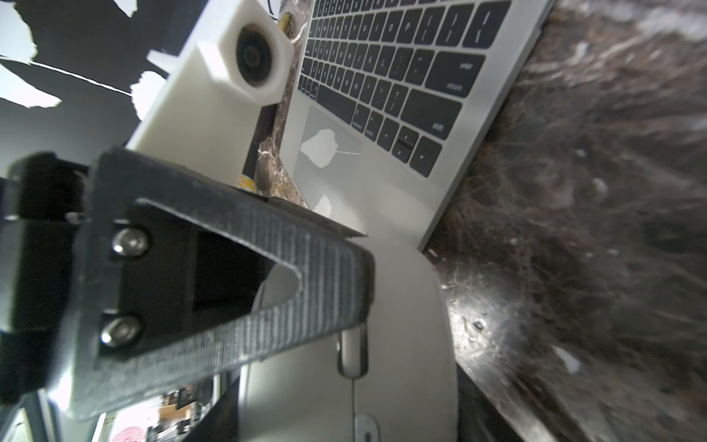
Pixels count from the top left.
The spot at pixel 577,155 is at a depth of 9 centimeters.
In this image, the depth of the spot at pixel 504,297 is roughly 10 centimeters.
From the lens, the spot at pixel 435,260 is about 13 centimeters away.
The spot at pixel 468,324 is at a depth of 11 centimeters.
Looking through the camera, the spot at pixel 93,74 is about 45 centimeters away.
